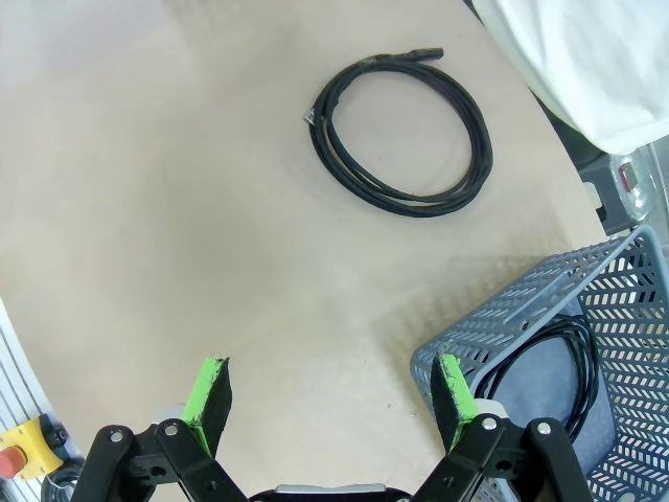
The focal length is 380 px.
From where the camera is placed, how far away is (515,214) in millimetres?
348

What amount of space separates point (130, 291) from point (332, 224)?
0.182m

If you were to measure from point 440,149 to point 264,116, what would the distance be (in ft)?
0.543

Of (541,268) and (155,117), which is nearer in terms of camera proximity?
(155,117)

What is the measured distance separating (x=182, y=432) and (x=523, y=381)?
0.346 meters

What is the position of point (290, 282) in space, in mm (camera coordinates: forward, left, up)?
(308, 37, -18)

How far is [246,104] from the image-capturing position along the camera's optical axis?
312 mm

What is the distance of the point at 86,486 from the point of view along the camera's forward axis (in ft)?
0.202

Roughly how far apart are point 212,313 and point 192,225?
7.5 centimetres

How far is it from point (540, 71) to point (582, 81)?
48mm

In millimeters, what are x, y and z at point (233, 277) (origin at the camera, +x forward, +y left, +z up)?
(301, 83, -14)

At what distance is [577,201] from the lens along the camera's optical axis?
14.35 inches

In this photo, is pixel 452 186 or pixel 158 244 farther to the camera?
pixel 452 186

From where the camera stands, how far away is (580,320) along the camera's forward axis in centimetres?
33.4

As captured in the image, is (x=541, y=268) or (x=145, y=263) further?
(x=541, y=268)

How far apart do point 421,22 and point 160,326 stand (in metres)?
0.401

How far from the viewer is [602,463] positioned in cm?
33.8

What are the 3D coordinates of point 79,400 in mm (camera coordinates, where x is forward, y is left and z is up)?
(269, 229, -125)

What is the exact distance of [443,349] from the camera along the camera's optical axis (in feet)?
0.909

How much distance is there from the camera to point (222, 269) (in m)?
0.300

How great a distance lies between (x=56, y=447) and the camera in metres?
0.356
